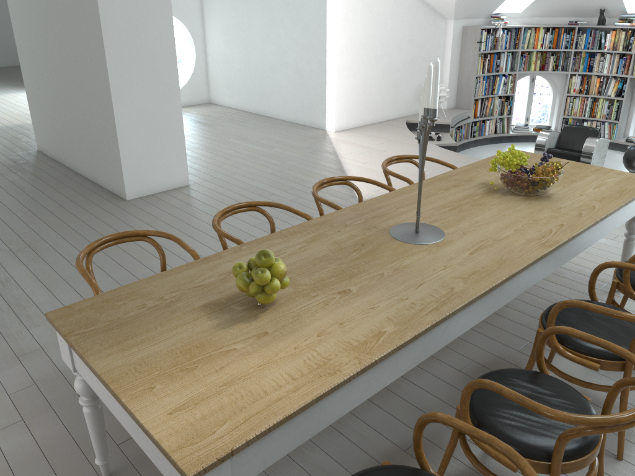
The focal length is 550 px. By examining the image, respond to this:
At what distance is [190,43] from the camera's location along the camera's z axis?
32.4 ft

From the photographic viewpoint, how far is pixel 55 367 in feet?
9.82

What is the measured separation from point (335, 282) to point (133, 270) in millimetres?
2329

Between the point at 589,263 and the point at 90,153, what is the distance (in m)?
4.88

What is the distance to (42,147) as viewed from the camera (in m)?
7.05

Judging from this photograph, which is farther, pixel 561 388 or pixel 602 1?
pixel 602 1

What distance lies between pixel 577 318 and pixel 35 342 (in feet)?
9.63

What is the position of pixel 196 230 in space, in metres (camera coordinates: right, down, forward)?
(-1.04, 0.08, 4.73)

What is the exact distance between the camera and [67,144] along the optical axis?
630cm

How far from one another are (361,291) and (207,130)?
6.56 m

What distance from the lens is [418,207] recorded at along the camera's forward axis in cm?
258

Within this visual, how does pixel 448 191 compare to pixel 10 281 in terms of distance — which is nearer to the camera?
pixel 448 191

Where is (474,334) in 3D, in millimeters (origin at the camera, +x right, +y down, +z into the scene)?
(932, 673, 3260)

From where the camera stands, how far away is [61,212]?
16.9 ft

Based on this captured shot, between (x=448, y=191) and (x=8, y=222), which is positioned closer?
(x=448, y=191)

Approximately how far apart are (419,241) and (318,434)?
101cm

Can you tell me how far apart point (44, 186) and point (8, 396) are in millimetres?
3574

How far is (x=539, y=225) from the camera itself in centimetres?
274

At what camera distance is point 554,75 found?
10.0 metres

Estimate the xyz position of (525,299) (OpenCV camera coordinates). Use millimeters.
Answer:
(1375, 517, 3632)

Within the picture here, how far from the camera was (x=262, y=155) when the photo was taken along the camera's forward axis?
691cm

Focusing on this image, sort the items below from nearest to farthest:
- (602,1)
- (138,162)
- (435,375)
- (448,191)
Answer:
(435,375)
(448,191)
(138,162)
(602,1)

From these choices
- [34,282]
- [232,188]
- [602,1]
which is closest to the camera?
[34,282]
